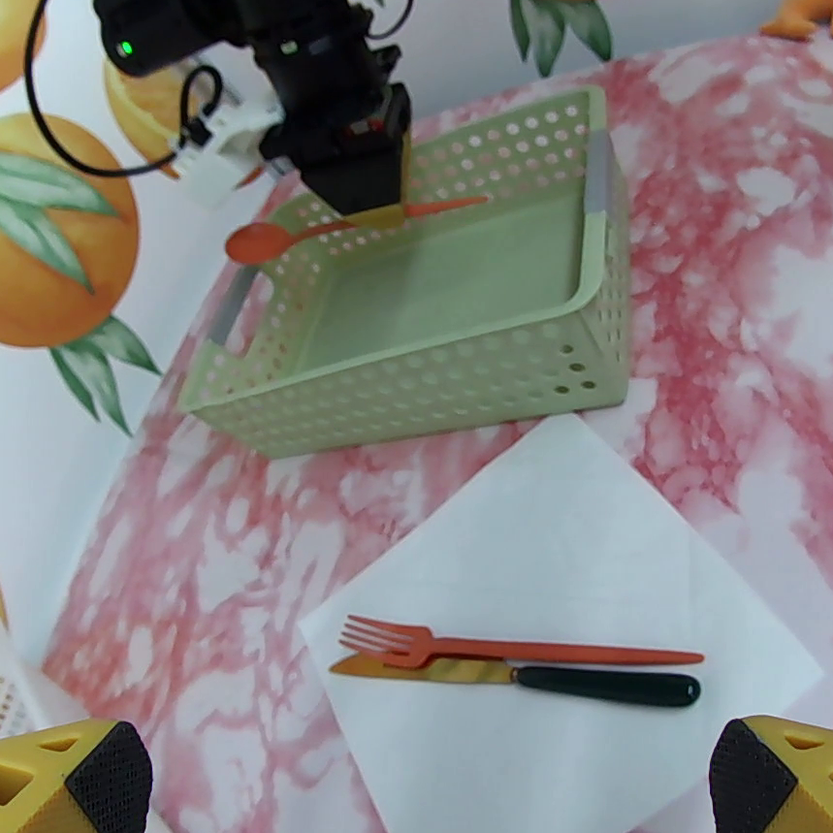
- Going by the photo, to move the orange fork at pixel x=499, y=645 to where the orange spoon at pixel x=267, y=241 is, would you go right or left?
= left
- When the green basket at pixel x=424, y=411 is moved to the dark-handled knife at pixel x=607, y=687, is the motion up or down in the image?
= down
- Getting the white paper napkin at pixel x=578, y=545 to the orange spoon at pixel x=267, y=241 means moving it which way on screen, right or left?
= left
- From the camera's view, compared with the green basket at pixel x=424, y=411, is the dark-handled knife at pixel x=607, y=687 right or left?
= right
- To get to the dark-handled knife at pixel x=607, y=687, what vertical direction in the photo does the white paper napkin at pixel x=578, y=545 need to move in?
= down
